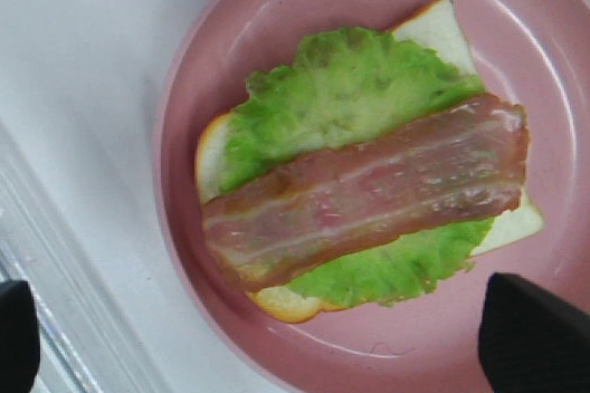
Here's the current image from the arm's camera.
side offset the lettuce leaf located at (351, 84):
right: 4 cm
the bacon strip located at (368, 201) left/right of gripper:
right
